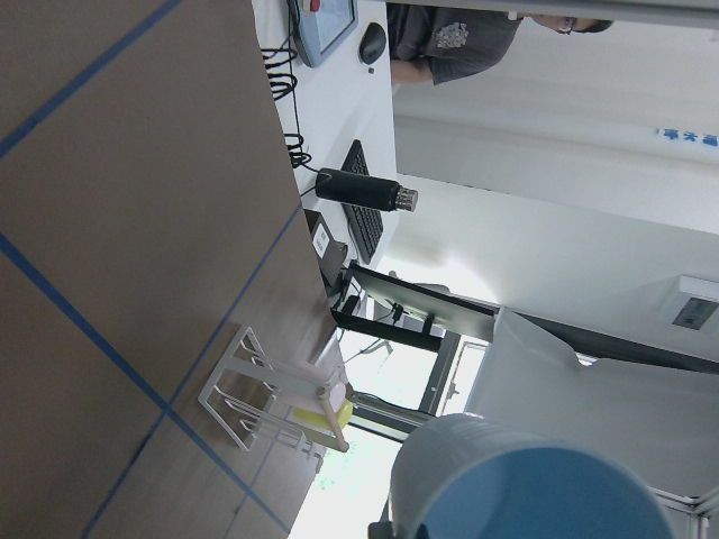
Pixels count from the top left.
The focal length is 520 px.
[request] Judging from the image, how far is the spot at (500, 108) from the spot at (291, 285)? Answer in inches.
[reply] Roughly 69.4in.
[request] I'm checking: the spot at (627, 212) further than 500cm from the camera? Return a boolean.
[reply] False
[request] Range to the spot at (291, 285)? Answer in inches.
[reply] Around 42.4in.
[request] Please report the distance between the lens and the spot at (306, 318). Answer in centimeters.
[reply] 123.2cm from the camera.
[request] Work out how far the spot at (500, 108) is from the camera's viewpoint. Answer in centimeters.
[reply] 243.5cm, roughly.
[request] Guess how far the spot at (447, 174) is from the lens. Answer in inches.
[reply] Estimated at 94.6in.
